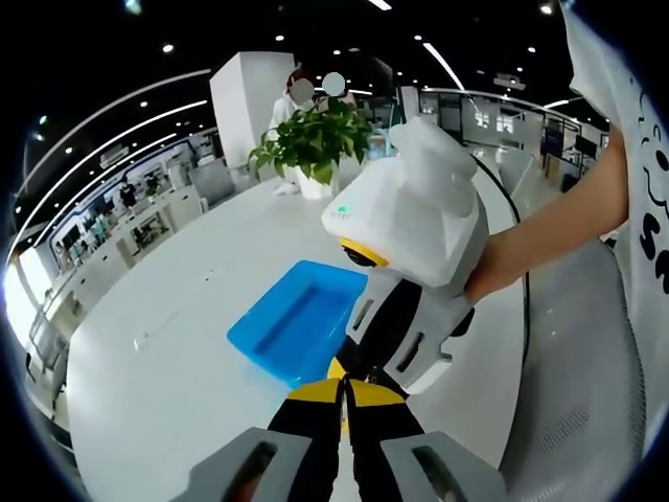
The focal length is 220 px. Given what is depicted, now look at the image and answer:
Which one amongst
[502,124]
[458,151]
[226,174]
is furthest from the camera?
[502,124]

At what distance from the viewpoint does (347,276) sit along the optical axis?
12.17 inches

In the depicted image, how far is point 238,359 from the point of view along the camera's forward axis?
27.0 cm

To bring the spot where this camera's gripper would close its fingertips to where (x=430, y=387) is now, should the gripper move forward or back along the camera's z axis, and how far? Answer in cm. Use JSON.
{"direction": "forward", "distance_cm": 9.6}

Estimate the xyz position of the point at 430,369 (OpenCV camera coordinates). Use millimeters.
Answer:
(47, 55, 109)

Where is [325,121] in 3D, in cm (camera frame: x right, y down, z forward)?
(-6.0, -43.1, 52.9)

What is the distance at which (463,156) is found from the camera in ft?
0.23

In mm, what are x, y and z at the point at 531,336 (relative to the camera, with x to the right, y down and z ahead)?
(266, 93, 224)

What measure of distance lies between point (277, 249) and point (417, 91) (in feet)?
21.09

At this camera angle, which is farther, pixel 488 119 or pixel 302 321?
pixel 488 119

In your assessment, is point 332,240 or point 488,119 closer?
point 332,240

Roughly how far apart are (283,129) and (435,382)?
69.5 centimetres

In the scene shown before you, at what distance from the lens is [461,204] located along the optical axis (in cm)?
8.1

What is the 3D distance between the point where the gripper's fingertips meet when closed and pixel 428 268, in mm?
73

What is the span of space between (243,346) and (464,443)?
278 millimetres

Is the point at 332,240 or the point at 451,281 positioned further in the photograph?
the point at 332,240

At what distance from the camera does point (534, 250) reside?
116 mm

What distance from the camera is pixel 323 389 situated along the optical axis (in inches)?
3.67

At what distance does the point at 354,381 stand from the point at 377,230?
7.6 centimetres

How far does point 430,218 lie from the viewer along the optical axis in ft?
0.28

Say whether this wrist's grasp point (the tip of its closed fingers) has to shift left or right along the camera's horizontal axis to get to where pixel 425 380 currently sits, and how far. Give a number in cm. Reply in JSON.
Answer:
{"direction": "right", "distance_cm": 4.3}

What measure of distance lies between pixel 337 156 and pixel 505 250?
23.28 inches

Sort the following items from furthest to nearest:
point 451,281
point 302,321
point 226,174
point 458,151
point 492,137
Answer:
point 492,137 > point 226,174 > point 302,321 > point 451,281 > point 458,151

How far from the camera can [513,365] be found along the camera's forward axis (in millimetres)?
201

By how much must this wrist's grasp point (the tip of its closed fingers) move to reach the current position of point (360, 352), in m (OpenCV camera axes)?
(0.006, -0.001, 0.033)

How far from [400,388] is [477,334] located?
7.67 inches

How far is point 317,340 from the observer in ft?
0.93
